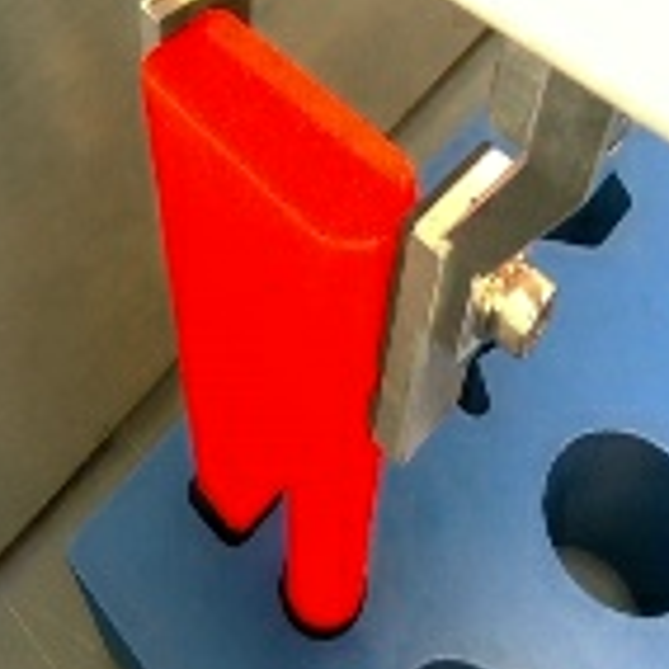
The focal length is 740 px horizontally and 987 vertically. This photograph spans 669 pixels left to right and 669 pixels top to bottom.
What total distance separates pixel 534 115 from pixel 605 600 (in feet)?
0.569

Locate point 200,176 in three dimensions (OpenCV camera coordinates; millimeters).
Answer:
(-24, -21, 130)

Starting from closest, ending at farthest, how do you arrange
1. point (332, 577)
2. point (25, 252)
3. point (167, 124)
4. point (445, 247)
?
point (445, 247)
point (167, 124)
point (332, 577)
point (25, 252)

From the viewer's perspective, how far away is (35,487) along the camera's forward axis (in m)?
0.248

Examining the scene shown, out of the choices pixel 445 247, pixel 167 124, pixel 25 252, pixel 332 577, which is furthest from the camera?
pixel 25 252

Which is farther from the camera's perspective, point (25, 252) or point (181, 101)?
point (25, 252)

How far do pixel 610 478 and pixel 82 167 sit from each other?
0.193 meters

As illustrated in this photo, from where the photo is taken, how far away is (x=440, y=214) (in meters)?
0.113

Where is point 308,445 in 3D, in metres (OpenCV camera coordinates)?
(-0.005, 0.016, 0.140)

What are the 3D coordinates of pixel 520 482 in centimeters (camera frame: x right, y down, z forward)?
(5.1, 3.1, 20.8)

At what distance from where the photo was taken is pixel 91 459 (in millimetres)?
266

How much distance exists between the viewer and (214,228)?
0.133m

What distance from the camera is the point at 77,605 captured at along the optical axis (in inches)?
9.33

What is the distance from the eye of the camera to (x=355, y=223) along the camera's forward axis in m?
0.114

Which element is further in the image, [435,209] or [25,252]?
[25,252]

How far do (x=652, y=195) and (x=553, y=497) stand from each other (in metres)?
0.091

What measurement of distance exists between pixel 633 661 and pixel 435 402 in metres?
0.091

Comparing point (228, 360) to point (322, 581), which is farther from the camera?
point (322, 581)

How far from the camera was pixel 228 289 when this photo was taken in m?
0.139

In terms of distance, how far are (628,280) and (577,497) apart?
0.054 m

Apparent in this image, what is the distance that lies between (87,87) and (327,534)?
0.172m

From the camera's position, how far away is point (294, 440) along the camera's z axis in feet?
0.471

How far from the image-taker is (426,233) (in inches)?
4.40
